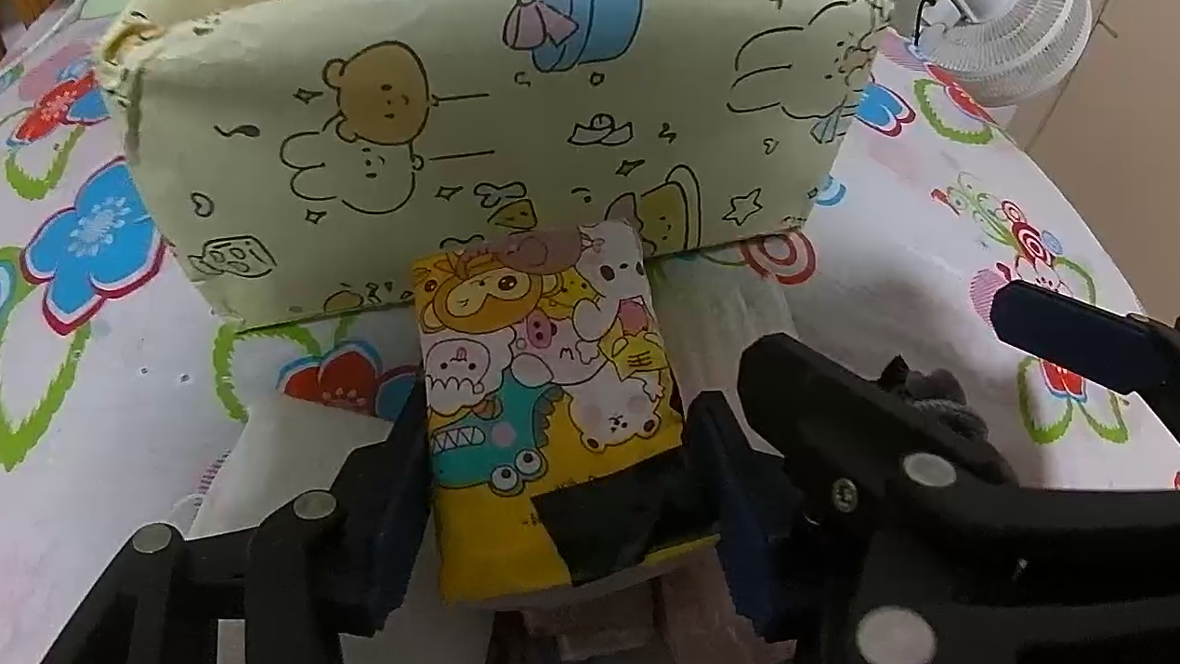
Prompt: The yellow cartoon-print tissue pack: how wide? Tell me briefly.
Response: I'd put it at 4.7 centimeters.

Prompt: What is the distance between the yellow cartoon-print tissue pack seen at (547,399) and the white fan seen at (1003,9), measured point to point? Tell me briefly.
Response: Looks like 76.6 centimeters.

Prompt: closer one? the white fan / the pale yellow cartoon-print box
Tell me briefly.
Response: The pale yellow cartoon-print box is nearer the lens.

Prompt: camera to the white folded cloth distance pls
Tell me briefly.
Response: Approximately 10.8 centimeters.

